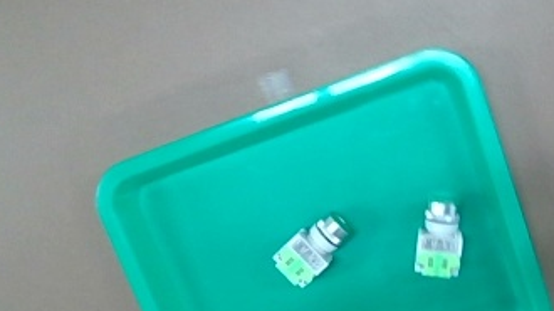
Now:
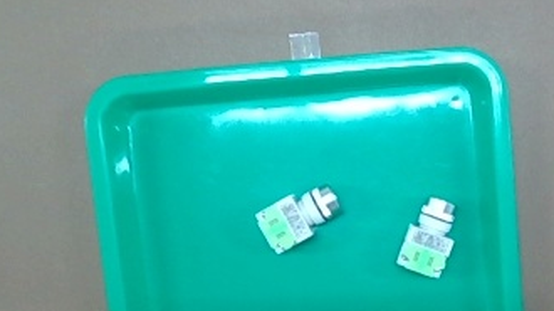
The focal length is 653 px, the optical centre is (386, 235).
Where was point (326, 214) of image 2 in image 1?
[336, 241]
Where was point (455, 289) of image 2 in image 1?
[479, 279]
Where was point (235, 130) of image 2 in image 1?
[237, 180]
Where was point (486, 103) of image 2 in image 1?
[462, 96]
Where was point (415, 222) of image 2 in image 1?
[422, 229]
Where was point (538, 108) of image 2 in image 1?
[519, 84]
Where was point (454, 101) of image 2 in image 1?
[433, 100]
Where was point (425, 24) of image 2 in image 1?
[386, 31]
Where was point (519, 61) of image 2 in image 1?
[489, 42]
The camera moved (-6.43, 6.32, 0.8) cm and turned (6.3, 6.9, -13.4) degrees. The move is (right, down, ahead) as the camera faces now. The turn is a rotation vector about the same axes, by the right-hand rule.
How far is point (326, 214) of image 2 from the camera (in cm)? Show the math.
In image 1: (336, 241)
Lens distortion: small
With the camera's turn undone = (336, 241) rotated by (-6.3, -6.9, 13.4) degrees = (247, 292)
Disparity in x = 247 - 326 = -79 px
Pixels from centre = 247 - 386 = -139 px
Depth = (focal length × move right - pixels from centre × move ahead) / disparity = (653 × (-6.43) - (-139) × 0.8) / (-79) = (-4198.79 - (-111.2)) / (-79) = -4087.59 / (-79) = 51.7 cm
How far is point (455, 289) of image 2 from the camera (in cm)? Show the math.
In image 1: (479, 279)
Lens distortion: small
With the camera's turn undone = (479, 279) rotated by (-6.3, -6.9, 13.4) degrees = (380, 362)
Disparity in x = 380 - 455 = -75 px
Pixels from centre = 380 - 386 = -6 px
Depth = (focal length × move right - pixels from centre × move ahead) / disparity = (653 × (-6.43) - (-6) × 0.8) / (-75) = (-4198.79 - (-4.8)) / (-75) = -4193.99 / (-75) = 55.9 cm
